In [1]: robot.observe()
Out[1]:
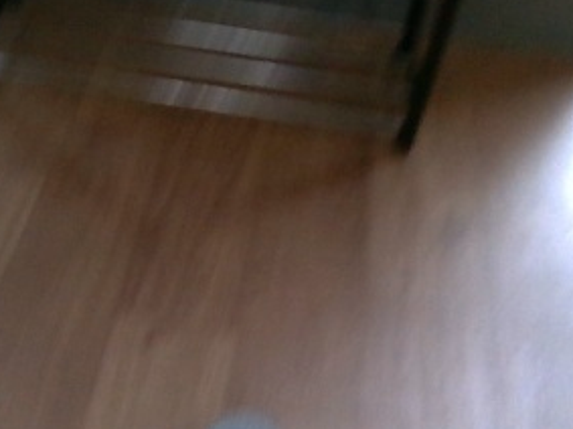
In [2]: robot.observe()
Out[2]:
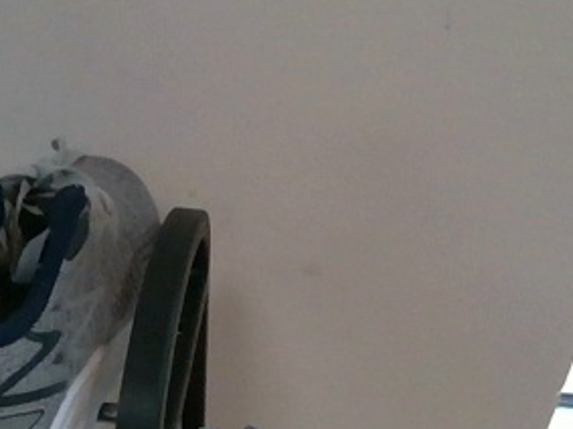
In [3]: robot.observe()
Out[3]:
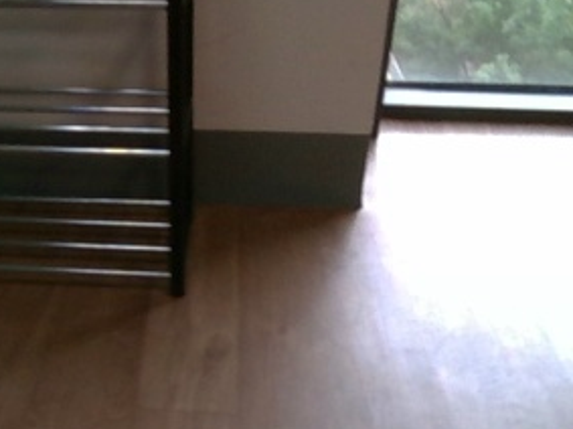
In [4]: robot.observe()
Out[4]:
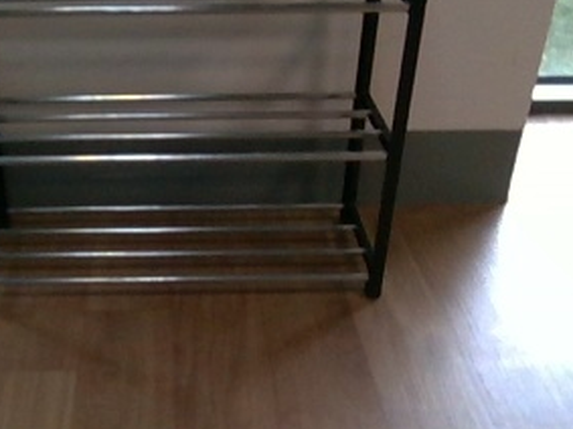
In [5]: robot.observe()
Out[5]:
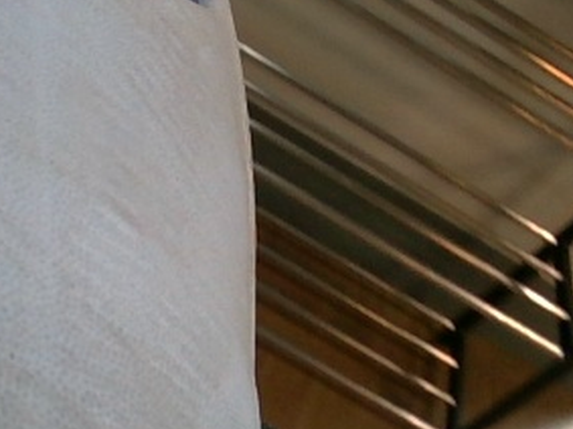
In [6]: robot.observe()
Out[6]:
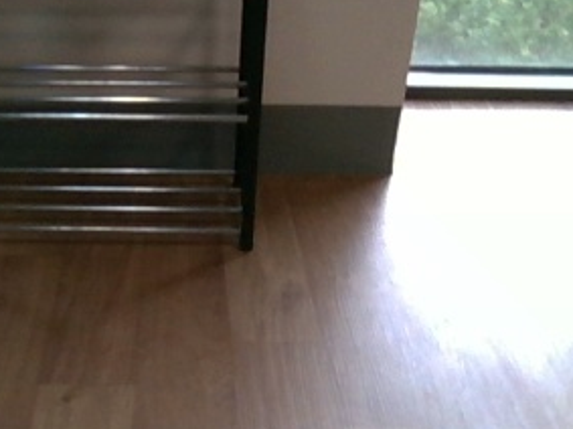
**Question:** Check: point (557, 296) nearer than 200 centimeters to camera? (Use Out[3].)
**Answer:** yep

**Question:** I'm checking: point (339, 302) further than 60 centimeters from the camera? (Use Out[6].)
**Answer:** yep

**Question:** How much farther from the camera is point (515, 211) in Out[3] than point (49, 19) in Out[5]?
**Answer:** 116.9 centimeters

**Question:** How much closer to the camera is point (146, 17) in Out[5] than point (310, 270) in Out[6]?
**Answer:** 103.9 centimeters

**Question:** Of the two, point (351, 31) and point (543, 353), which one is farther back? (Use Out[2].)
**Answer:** point (543, 353)

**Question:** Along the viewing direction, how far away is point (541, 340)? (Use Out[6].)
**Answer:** 101.1 centimeters

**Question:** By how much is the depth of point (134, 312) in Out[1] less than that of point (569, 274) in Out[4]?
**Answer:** 50.5 centimeters

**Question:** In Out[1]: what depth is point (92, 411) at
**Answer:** 57.9 centimeters

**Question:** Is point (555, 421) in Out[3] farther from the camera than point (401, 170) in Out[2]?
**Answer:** yep

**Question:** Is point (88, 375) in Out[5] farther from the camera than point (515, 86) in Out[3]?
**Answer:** nope

